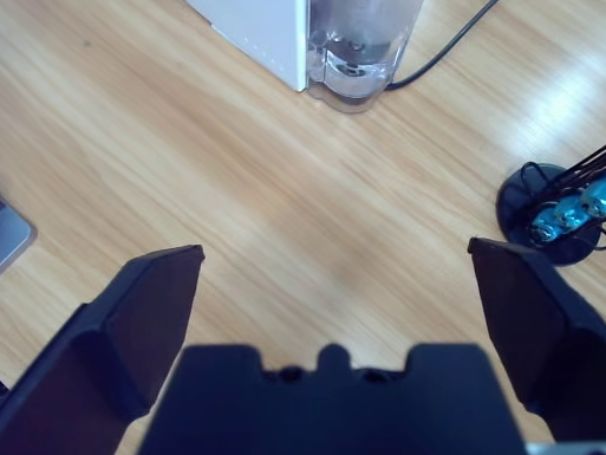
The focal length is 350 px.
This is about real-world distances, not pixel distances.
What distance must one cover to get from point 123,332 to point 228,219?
273mm

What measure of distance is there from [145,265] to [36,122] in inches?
14.86

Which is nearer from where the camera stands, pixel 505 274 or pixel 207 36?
pixel 505 274

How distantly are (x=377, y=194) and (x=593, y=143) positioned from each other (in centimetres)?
25.9

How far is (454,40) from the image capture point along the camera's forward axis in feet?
1.338

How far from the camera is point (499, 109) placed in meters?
0.387

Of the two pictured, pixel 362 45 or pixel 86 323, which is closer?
pixel 86 323

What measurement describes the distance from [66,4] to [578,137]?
1.914ft

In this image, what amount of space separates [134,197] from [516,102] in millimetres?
417

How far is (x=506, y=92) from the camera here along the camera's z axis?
393 millimetres

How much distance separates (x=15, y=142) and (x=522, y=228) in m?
0.504

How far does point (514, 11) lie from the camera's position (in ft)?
1.405

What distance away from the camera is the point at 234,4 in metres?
0.352

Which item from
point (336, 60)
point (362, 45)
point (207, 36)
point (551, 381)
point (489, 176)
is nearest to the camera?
point (551, 381)

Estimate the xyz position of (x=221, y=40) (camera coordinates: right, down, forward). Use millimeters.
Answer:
(-86, -200, 410)

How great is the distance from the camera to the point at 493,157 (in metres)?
0.369

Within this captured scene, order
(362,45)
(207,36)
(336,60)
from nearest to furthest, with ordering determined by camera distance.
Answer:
(362,45) < (336,60) < (207,36)

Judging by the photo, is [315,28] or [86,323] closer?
[86,323]

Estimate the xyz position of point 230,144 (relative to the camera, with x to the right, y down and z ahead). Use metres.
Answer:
(-0.071, -0.082, 0.372)

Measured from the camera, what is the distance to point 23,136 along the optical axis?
0.373 metres

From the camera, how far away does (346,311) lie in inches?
12.57

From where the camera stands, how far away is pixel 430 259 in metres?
0.335

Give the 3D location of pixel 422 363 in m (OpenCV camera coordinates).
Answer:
(0.019, 0.022, 0.053)
